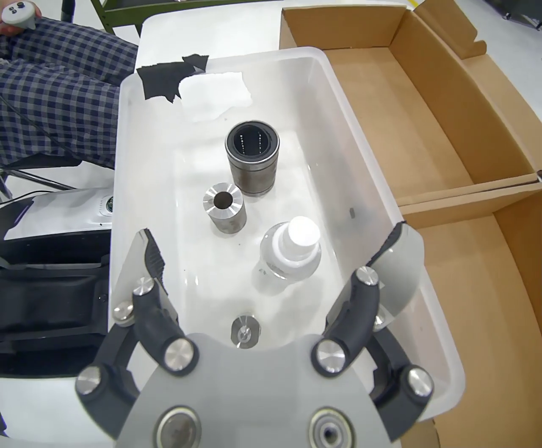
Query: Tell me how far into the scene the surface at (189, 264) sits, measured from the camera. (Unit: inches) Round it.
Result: 8in
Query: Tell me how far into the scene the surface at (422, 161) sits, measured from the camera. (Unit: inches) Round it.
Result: 10in
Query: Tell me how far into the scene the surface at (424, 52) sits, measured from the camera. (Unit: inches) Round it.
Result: 11in
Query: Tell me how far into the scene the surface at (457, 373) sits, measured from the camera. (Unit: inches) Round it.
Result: 4in
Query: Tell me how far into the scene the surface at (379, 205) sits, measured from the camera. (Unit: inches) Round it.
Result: 6in
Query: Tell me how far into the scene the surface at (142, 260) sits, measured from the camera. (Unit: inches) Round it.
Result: 4in
